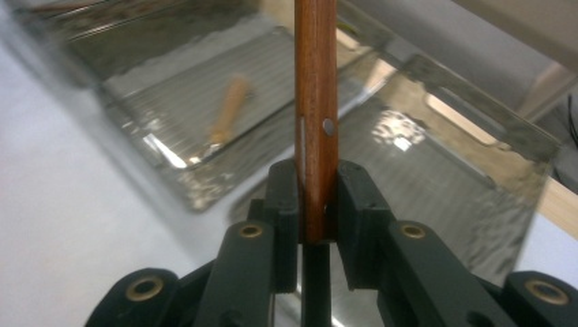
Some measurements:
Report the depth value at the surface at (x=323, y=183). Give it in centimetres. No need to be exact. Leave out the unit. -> 9
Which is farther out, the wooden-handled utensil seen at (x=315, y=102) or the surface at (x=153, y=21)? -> surface at (x=153, y=21)
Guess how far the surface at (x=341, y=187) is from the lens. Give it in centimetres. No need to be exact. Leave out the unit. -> 9
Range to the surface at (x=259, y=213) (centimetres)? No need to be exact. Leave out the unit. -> 8
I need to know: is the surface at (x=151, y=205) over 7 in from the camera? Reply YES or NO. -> YES
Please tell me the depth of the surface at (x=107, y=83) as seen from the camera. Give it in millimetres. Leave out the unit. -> 299
